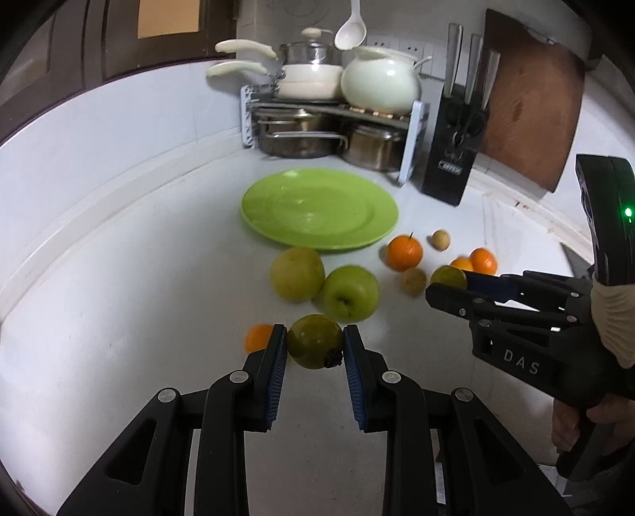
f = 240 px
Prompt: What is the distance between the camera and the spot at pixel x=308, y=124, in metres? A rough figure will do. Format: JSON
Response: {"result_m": 0.44}

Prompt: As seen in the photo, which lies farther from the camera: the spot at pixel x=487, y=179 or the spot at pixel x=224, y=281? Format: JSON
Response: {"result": "spot at pixel x=487, y=179"}

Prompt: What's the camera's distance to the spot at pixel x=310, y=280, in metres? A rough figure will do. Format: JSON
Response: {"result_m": 0.20}

